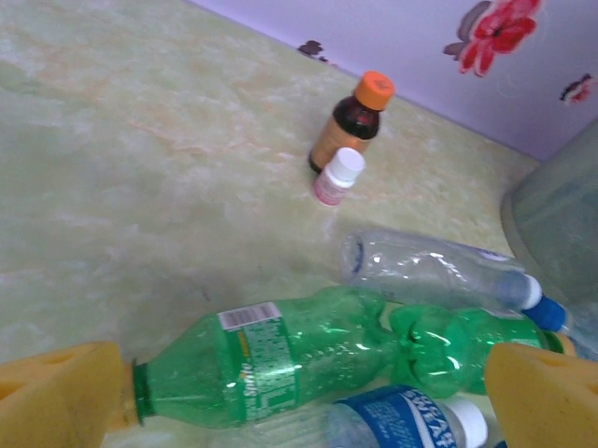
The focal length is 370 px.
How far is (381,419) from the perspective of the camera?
184 mm

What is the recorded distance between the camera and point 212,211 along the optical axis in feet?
0.930

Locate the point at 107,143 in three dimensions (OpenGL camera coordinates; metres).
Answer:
(-0.147, 0.062, -0.281)

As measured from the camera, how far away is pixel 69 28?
331 mm

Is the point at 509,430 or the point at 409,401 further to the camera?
the point at 409,401

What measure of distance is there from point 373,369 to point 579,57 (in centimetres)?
50.6

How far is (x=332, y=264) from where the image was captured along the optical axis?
300 millimetres

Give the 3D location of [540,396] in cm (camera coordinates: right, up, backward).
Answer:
(4.9, -3.5, -7.3)

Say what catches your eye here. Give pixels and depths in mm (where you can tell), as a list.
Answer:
- green bottle (280, 359): 181 mm
- clear bottle (430, 271)

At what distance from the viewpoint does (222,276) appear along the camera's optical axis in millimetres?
258

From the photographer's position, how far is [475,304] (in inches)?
11.06

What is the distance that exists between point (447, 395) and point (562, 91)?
0.481m

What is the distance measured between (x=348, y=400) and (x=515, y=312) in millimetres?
160

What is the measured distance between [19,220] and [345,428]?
229mm

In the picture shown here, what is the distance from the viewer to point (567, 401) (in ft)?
0.217

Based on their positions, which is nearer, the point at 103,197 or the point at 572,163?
the point at 103,197

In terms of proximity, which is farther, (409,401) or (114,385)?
(409,401)

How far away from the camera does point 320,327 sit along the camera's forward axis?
0.199 metres
